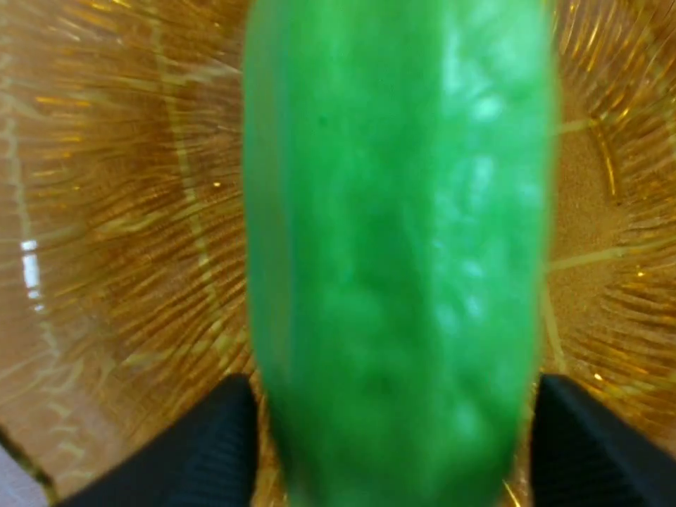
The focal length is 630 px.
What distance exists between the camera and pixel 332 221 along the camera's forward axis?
0.093 metres

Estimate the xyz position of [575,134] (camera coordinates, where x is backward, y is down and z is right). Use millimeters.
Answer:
(-189, -36, 72)

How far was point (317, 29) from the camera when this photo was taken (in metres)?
0.091

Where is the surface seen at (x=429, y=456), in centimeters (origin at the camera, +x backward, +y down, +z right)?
(-9.5, 3.1, 1.4)

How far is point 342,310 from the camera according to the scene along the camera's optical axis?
0.311ft

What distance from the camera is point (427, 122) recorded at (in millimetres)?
90

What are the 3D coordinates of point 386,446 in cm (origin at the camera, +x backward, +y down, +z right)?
(-9.6, 2.9, 0.7)

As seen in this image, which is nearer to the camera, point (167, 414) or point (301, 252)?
point (301, 252)

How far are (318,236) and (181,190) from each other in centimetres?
10.4

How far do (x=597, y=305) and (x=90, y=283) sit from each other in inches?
5.64

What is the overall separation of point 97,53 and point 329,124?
0.111 m

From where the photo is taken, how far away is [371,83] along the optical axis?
0.295 ft

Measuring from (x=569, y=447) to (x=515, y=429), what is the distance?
13 mm

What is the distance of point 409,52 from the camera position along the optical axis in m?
0.089

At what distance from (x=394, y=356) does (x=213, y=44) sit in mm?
127

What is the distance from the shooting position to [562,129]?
0.622ft

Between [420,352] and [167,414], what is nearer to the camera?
[420,352]

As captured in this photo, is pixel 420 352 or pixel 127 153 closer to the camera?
pixel 420 352

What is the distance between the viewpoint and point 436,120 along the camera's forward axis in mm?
90

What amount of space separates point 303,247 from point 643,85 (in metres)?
0.143

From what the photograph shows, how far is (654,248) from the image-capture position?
0.184 m
